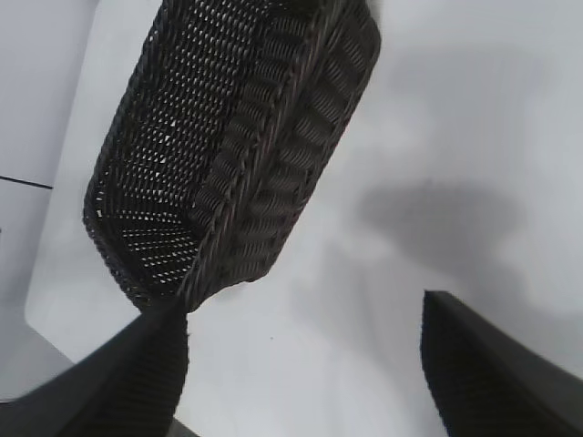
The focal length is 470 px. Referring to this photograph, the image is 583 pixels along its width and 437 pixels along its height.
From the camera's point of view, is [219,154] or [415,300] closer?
[415,300]

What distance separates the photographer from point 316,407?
0.333 meters

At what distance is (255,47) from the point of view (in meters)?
0.454

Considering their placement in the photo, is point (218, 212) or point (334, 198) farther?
point (334, 198)

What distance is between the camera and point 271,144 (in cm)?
28.5

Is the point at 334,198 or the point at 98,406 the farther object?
the point at 334,198

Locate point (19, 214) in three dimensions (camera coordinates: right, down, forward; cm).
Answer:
(-44.0, 0.9, 75.5)

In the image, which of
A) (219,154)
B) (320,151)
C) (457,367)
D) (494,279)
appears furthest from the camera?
(219,154)

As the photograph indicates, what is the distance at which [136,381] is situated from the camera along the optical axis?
9.1 cm

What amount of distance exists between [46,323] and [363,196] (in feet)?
1.647

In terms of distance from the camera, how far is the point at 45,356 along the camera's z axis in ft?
2.207

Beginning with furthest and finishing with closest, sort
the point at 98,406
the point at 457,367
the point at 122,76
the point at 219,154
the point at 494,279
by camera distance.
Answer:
the point at 122,76 > the point at 219,154 > the point at 494,279 > the point at 457,367 > the point at 98,406

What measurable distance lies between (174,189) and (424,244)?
267mm

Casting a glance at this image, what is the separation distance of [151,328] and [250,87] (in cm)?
38.5

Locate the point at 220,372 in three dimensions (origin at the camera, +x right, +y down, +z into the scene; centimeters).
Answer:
(-6.3, 14.1, 40.3)

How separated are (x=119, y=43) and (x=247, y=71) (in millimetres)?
347

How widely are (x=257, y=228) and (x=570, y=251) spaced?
0.193 metres

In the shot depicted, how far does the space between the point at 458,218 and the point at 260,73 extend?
9.65 inches

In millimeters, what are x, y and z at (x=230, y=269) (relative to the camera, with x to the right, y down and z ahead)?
(-45, 44, 331)

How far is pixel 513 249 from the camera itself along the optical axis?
274 millimetres

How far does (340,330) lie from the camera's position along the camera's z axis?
0.335 meters

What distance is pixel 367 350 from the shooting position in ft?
1.041

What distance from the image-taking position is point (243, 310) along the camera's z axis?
402mm
